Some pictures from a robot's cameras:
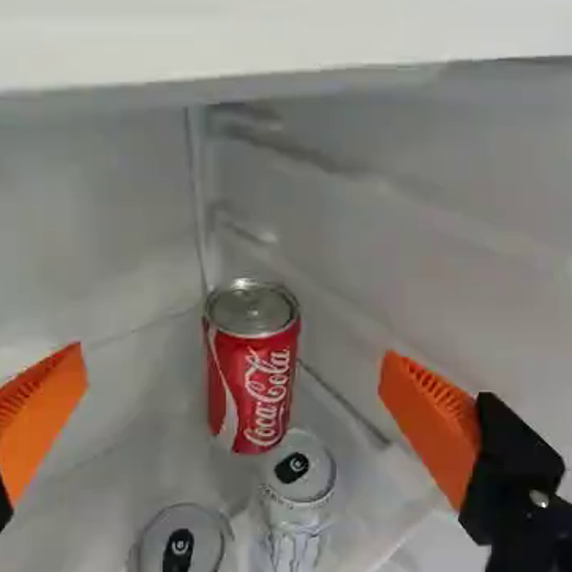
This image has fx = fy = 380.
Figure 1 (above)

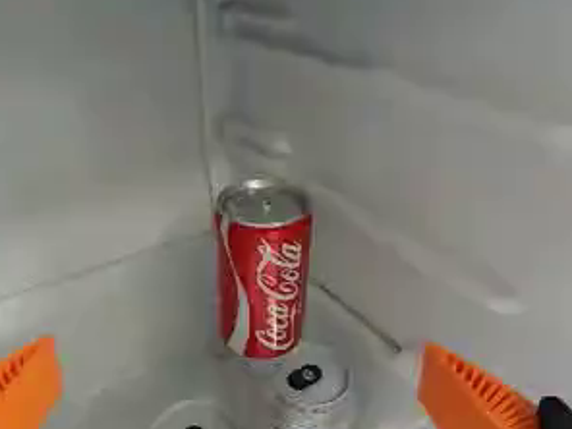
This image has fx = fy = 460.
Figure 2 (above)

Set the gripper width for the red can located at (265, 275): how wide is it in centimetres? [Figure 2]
Approximately 5.3 cm.
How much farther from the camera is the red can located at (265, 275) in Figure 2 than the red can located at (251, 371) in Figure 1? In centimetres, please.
5.5 cm.
